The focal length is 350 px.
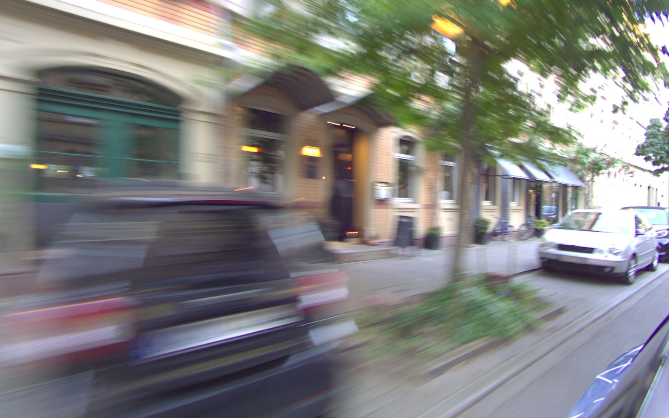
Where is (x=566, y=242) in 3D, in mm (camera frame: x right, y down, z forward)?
(4915, 760, 7200)

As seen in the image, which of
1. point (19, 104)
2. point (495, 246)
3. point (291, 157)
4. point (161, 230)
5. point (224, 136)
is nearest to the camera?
point (161, 230)

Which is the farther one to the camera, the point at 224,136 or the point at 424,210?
the point at 424,210

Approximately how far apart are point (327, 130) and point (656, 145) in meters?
19.1

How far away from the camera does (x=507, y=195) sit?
13344 millimetres

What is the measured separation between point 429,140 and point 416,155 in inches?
147

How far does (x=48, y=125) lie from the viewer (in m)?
9.24

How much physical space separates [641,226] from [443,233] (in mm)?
4202

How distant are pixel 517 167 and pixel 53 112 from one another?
1294cm

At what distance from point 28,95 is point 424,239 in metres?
9.03

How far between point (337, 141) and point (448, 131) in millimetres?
3186

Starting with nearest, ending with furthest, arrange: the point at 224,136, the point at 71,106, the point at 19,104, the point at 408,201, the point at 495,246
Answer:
the point at 19,104
the point at 71,106
the point at 224,136
the point at 408,201
the point at 495,246

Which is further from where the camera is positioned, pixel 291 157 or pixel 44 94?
pixel 291 157

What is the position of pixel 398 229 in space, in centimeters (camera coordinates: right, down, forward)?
(168, 59, 853)

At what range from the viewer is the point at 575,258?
696cm

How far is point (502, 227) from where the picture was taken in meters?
12.8

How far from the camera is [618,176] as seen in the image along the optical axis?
2397 centimetres

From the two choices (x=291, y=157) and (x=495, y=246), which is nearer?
(x=291, y=157)

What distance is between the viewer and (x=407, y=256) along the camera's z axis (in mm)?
8244

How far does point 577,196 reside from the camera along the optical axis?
1929 cm

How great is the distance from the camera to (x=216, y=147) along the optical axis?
20.4 feet

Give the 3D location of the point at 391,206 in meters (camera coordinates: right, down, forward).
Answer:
(1.67, 0.04, 9.31)

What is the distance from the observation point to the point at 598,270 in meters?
6.79
